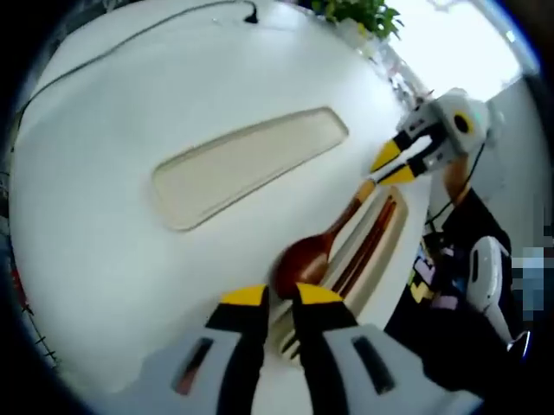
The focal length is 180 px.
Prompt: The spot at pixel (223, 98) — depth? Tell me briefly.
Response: Around 159 millimetres.

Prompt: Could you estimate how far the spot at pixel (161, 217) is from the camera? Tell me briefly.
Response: About 107 millimetres.

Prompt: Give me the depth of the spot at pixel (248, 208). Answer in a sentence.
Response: It's 140 millimetres away.

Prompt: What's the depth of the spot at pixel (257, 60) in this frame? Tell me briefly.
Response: About 205 millimetres.

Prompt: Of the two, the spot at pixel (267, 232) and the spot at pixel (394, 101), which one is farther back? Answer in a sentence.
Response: It would be the spot at pixel (394, 101).

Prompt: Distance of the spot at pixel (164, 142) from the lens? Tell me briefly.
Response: Somewhere near 121 millimetres.

